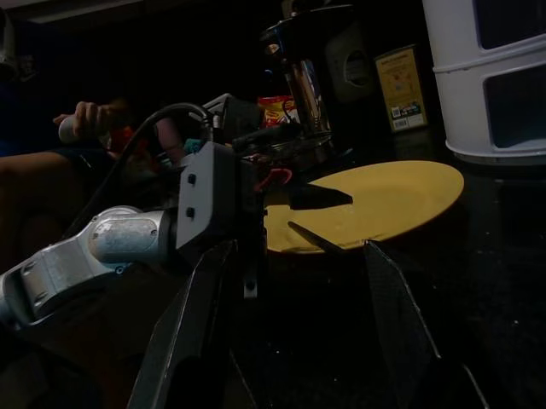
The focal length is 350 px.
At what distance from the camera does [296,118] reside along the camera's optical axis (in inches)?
35.91

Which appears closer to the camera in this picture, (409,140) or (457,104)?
(457,104)

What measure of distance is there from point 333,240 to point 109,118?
0.849 meters

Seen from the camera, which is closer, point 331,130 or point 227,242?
point 227,242

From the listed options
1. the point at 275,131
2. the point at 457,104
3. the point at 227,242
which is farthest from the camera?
the point at 275,131

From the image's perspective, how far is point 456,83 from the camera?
14.32 inches

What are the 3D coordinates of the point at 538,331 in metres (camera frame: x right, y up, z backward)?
(0.129, -0.064, -0.165)

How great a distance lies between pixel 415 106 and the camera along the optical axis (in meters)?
0.614

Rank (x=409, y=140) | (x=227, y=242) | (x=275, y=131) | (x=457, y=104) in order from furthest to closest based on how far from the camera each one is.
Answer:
(x=275, y=131)
(x=409, y=140)
(x=457, y=104)
(x=227, y=242)

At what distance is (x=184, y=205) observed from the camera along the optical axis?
0.616 ft

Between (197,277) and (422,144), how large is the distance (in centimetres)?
52.0

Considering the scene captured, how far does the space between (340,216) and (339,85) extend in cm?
33.8

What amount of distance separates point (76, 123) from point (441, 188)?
89.4 centimetres

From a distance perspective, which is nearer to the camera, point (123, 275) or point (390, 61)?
point (123, 275)

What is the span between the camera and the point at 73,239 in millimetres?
244

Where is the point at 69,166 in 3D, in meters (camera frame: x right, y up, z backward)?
(-0.496, 0.077, -0.837)

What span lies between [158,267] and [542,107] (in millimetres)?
372

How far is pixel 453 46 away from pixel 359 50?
11.29 inches

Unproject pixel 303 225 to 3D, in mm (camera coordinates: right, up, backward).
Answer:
(33, -29, -367)

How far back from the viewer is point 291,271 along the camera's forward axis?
0.958ft

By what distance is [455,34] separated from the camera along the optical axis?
341 mm

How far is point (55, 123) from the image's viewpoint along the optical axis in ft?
3.105

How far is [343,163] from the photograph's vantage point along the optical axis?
1.912 ft
